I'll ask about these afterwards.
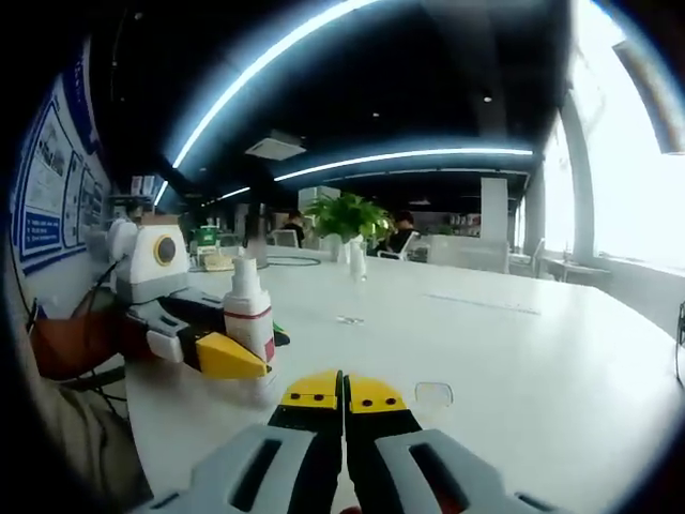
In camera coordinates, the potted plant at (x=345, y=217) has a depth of 0.93m.
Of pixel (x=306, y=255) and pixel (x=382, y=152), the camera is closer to pixel (x=306, y=255).
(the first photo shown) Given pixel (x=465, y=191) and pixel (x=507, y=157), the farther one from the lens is pixel (x=465, y=191).
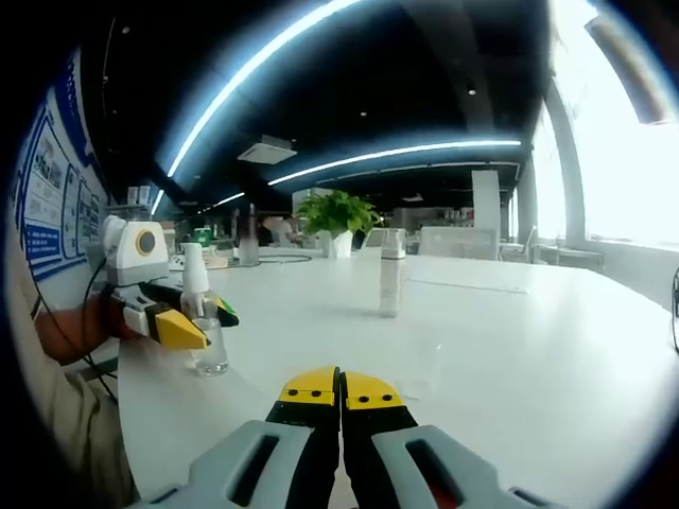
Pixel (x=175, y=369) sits 0.14m from the camera.
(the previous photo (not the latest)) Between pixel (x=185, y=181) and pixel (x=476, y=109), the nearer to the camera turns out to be pixel (x=476, y=109).
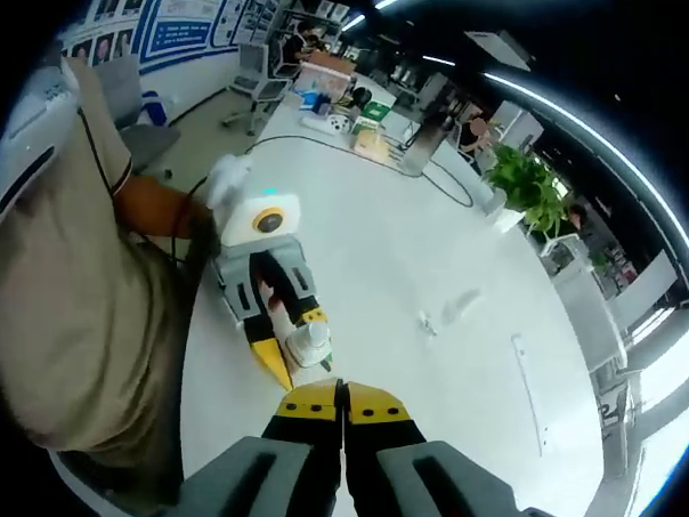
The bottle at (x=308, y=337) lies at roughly 0.15m from the camera.
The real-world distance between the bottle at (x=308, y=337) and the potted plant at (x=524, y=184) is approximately 0.83m.
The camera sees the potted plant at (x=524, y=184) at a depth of 0.61m.
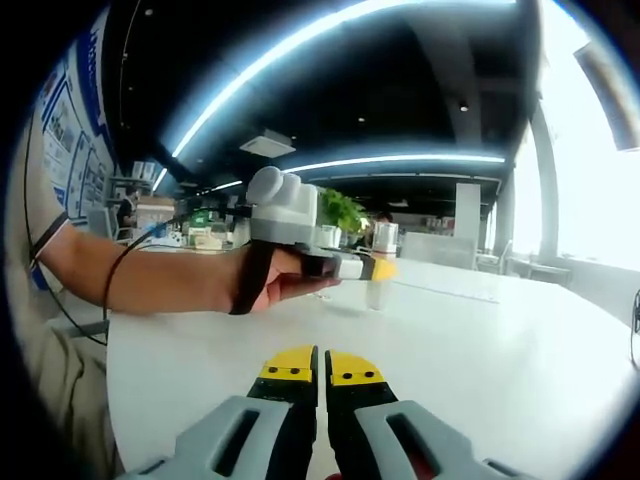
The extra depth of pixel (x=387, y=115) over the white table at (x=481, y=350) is 2.42m.
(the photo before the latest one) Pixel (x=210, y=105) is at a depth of 2.24m.
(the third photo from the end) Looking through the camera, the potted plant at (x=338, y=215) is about 0.95m away.
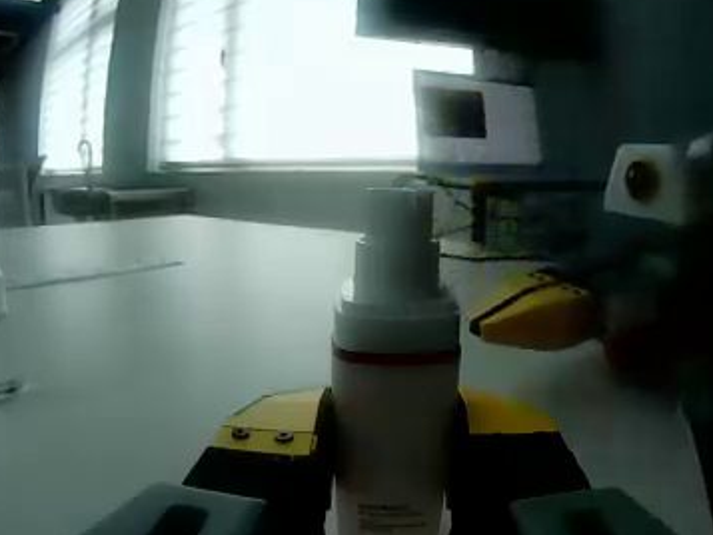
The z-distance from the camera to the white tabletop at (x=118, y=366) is 0.24m.
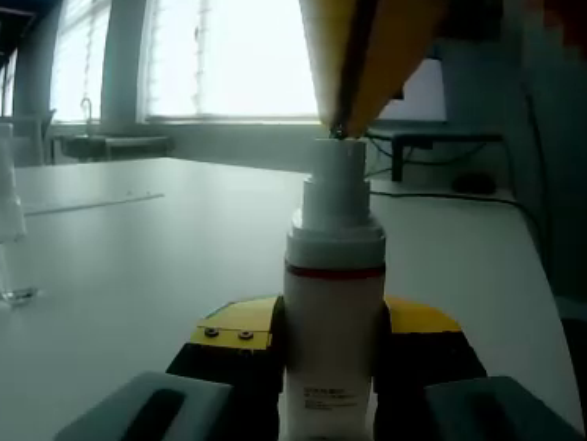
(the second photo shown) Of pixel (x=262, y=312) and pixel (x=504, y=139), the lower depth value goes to pixel (x=262, y=312).
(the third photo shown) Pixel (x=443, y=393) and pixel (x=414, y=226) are 0.35m apart.
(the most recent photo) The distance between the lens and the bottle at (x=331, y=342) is 0.09m.
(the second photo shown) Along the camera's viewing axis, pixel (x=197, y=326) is 0.14m out.
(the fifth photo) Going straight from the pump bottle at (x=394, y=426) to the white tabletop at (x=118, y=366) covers 0.22m.
